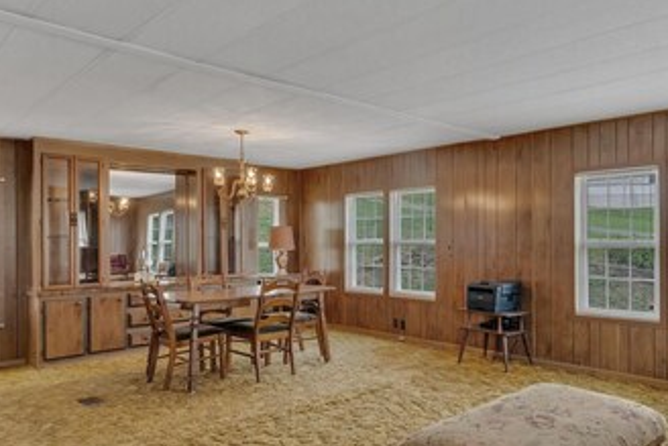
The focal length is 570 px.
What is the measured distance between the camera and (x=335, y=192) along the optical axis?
8012mm

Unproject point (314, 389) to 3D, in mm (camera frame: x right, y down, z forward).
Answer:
(-133, 1388, 4759)

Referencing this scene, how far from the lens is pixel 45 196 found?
636 cm

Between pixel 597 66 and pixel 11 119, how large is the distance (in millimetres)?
4793

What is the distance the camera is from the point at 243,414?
4.16 metres

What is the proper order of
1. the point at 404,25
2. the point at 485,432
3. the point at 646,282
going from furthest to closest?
the point at 646,282, the point at 404,25, the point at 485,432

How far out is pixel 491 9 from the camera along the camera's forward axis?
104 inches

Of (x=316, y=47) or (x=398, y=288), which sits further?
(x=398, y=288)

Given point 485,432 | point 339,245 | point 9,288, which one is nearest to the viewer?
point 485,432

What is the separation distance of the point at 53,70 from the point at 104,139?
2587mm

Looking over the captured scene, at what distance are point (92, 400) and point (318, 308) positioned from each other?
7.05 ft

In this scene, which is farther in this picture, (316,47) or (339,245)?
(339,245)

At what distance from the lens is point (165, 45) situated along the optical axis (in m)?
3.32

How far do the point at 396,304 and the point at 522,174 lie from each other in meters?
2.41

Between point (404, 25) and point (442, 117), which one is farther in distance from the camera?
point (442, 117)

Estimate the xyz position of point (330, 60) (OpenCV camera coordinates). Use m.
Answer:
(0.00, -0.98, 3.49)

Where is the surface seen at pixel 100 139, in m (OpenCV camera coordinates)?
(-2.38, -0.87, 6.34)

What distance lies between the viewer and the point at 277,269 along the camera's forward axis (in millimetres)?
8226

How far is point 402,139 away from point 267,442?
3612mm

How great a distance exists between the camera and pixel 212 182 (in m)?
7.58

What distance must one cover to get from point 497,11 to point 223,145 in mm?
4479

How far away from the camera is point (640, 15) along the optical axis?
2592 millimetres

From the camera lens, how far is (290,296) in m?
5.32
